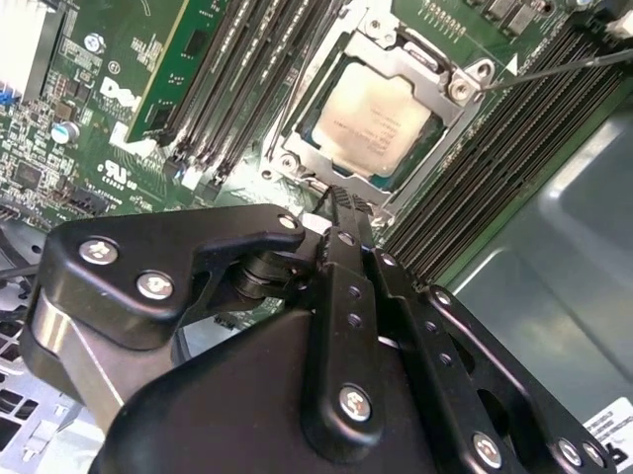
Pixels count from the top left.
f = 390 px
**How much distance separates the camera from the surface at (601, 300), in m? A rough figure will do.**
about 0.14 meters

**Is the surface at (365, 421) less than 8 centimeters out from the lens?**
yes

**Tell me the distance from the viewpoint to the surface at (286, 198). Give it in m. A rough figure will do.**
about 0.20 meters

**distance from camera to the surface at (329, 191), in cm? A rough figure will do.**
about 16 centimeters

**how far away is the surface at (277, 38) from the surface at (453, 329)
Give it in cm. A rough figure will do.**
about 13 centimeters

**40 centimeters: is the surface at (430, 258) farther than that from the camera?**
no

